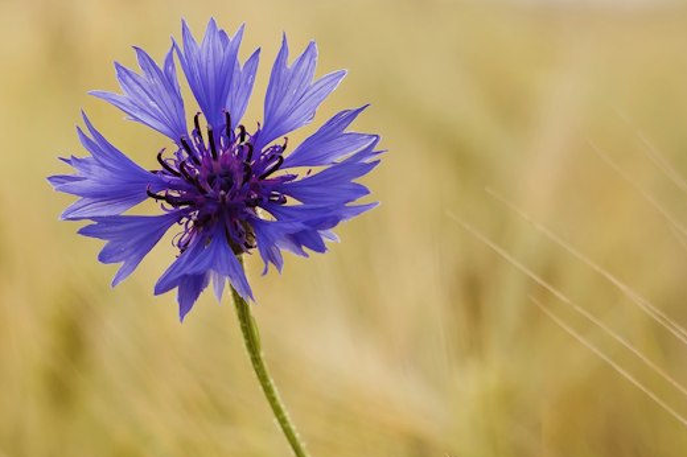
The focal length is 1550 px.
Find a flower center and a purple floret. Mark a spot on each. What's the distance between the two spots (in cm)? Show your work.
Flower center: at (218, 182), depth ≈ 20.2 cm
Purple floret: at (219, 167), depth ≈ 20.2 cm
Gap in the image plane ≈ 0.2 cm
Depth gap = 20.2 - 20.2 = 0.0 cm
Straight-line distance = sqrt(gap in the image plane^2 + depth gap^2) = sqrt(0.2^2 + 0.0^2) = 0.2 cm
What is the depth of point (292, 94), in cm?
20.6
